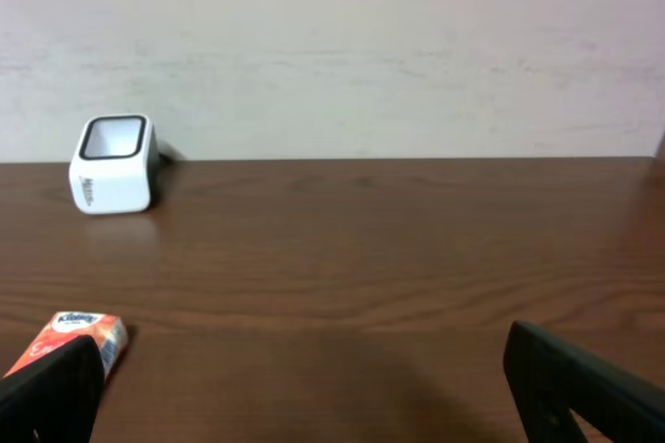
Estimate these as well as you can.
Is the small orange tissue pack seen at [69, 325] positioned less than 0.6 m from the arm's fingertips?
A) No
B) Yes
B
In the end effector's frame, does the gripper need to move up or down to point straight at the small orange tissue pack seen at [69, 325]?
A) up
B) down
B
